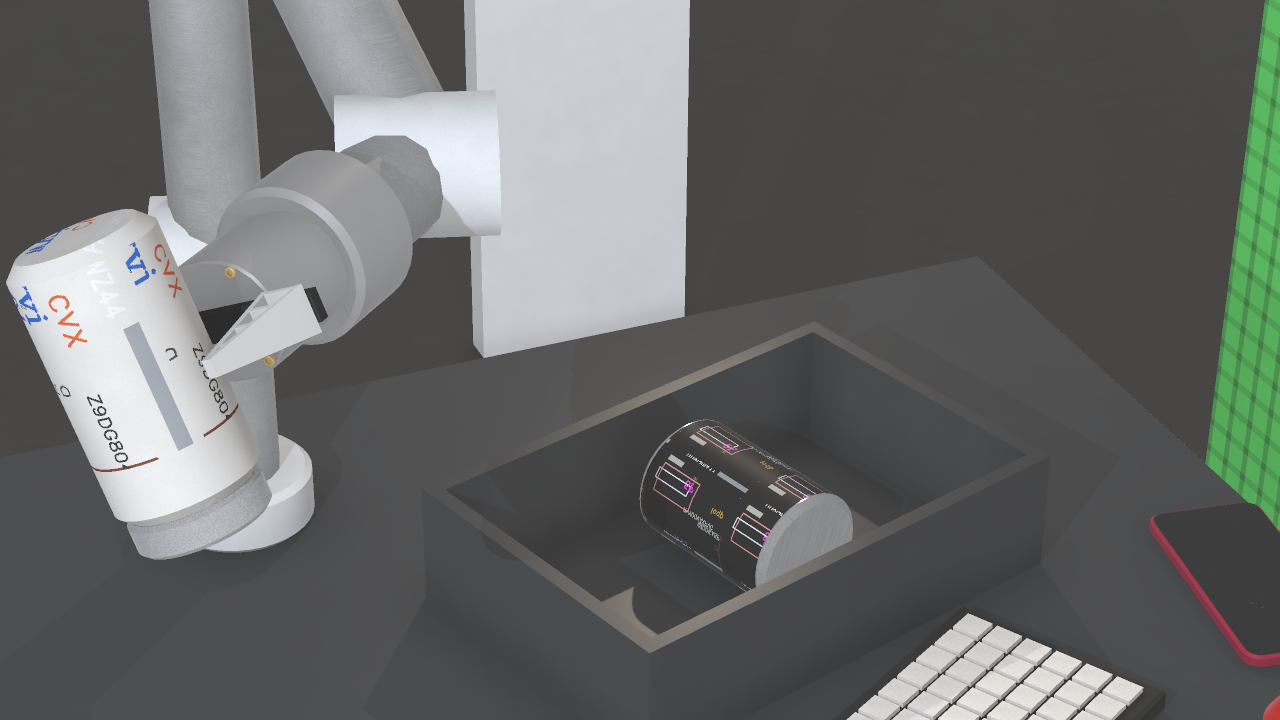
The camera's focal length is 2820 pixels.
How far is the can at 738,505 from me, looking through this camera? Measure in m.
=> 1.58
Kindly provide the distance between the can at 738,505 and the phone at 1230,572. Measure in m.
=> 0.29
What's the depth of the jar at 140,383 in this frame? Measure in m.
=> 1.09
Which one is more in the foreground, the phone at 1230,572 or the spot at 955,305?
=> phone at 1230,572
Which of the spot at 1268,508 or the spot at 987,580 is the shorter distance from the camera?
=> spot at 987,580
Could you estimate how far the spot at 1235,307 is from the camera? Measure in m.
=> 3.14
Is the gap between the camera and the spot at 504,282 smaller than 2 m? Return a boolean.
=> false
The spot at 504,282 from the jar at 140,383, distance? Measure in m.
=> 2.48
